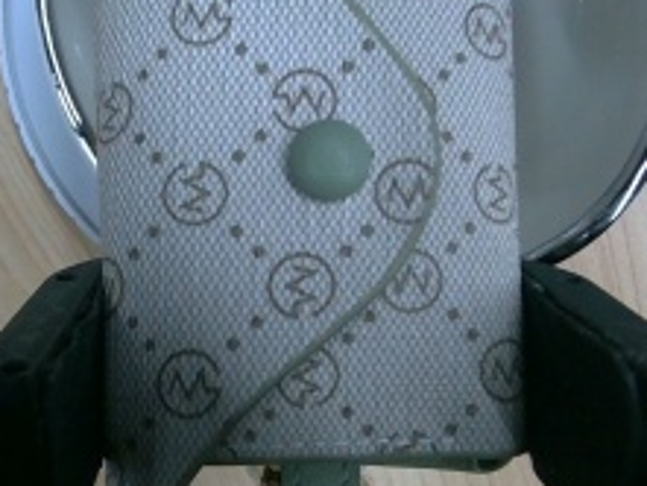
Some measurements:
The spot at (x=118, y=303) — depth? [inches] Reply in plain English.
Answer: Measured from the camera, the spot at (x=118, y=303) is 2.9 inches away.
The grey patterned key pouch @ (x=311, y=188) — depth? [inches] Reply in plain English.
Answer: Measured from the camera, the grey patterned key pouch @ (x=311, y=188) is 2.9 inches away.
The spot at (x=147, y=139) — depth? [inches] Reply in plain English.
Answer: Measured from the camera, the spot at (x=147, y=139) is 2.9 inches away.
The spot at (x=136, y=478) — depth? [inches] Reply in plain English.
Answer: Measured from the camera, the spot at (x=136, y=478) is 2.8 inches away.
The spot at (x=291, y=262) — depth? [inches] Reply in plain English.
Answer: Measured from the camera, the spot at (x=291, y=262) is 2.9 inches away.
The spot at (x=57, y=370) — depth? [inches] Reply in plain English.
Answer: Measured from the camera, the spot at (x=57, y=370) is 2.5 inches away.
